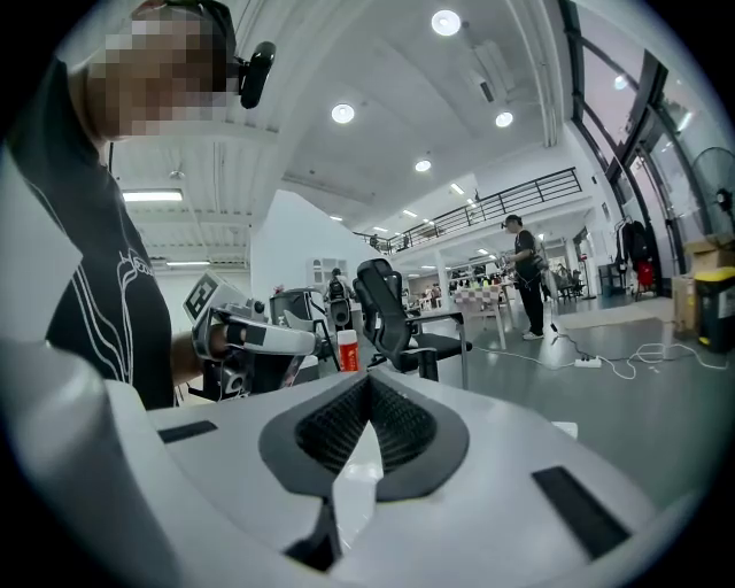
the office chair @ x=395, y=317 depth (from camera): 0.93 m
depth separation point x=288, y=148 to point x=386, y=133: 2.72 m
point x=492, y=308 depth: 1.77 m
point x=428, y=185 distance to camera: 5.92 m
point x=459, y=182 depth from viewpoint: 5.38 m
